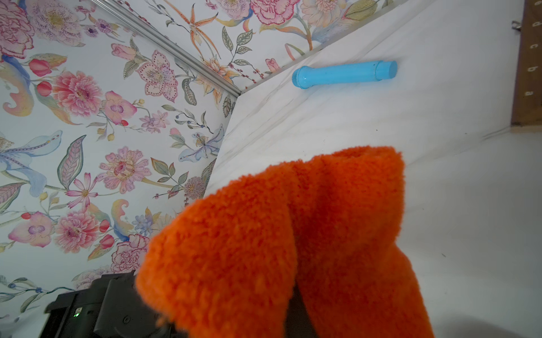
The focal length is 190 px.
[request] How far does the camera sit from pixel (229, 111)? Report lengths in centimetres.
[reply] Roughly 91.7 centimetres
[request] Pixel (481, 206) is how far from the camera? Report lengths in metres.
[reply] Roughly 0.190 metres
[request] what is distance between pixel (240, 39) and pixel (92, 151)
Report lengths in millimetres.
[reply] Roughly 602 millimetres
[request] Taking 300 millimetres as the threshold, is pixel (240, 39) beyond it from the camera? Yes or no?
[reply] Yes
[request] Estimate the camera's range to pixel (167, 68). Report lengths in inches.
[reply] Roughly 29.7 inches
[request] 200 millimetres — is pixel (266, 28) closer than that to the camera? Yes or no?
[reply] No
